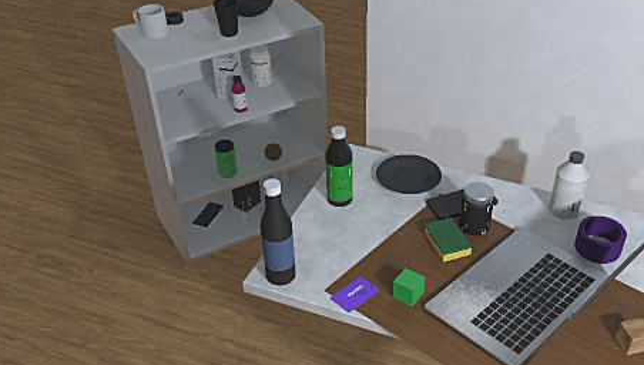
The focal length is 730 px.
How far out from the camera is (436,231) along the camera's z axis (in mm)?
1512

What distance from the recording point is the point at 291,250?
55.19 inches

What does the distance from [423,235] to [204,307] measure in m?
1.246

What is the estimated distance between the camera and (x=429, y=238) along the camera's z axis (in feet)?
4.993

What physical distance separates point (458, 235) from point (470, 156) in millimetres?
445

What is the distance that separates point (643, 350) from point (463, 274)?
0.363m

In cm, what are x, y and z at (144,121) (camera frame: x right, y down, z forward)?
(-59.6, -20.1, 253.6)

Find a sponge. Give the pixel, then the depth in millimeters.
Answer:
(448,240), 1490 millimeters

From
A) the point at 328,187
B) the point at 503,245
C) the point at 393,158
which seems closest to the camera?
the point at 503,245

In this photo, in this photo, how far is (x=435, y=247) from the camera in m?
1.500

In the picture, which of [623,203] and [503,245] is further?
[623,203]

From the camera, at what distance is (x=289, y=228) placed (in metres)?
1.370

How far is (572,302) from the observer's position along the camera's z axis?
4.448 ft

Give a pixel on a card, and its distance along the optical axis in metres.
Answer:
(354, 294), 1.411 metres

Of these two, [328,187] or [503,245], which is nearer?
[503,245]

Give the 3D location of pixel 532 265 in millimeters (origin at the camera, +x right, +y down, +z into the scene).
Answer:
(426, 169, 1440)

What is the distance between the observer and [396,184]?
1.679 metres

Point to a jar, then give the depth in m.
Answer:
[476, 208], 1.484 m

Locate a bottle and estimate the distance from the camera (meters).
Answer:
[569, 187], 1.516 meters

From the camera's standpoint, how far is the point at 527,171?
6.050 feet

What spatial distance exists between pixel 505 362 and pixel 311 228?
1.708 feet
